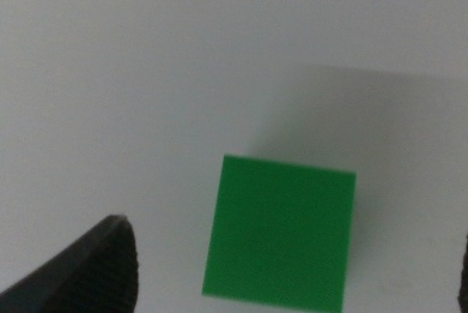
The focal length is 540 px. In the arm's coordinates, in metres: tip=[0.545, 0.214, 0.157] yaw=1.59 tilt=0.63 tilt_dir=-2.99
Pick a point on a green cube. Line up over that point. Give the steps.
Green cube: at (278, 234)
Spot straight below the gripper: (309, 255)
Offset right in the picture ~ -0.011 m
Offset up in the picture ~ 0.008 m
Picture right, in the arm's axes = (cos(yaw), sin(yaw)) = (cos(1.59), sin(1.59)) = (-0.019, 1.000)
Picture up, in the arm's axes = (-sin(yaw), cos(yaw)) = (-1.000, -0.019)
Move = offset right * picture right + offset up * picture up = -0.011 * (-0.019, 1.000) + 0.008 * (-1.000, -0.019) = (-0.008, -0.011) m
Goal = tip + move = (0.545, 0.214) + (-0.008, -0.011) = (0.537, 0.203) m
Length of the move = sqrt((-0.008)**2 + (-0.011)**2) = 0.014 m
Already lined up (within 0.02 m)? 0.014 < 0.02, so yes
